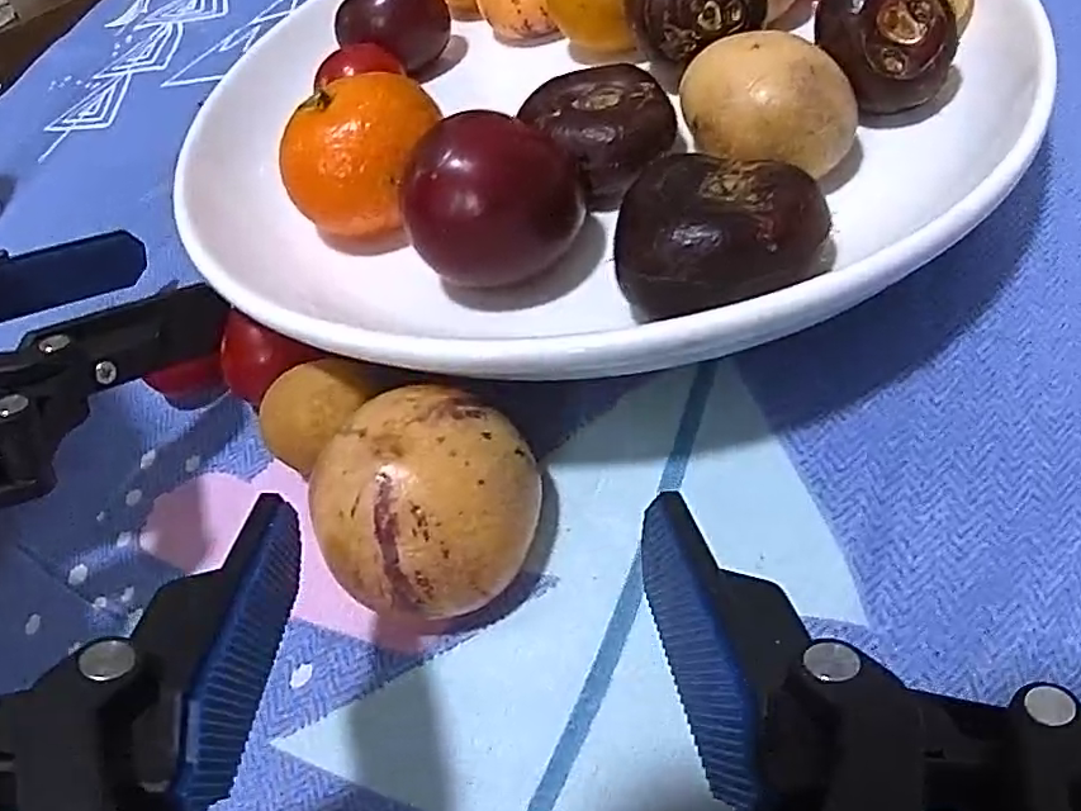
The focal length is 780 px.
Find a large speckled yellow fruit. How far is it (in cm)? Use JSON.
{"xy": [426, 502], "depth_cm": 12.8}
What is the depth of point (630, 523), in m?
0.14
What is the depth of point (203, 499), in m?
0.18
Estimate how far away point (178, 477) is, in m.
0.19
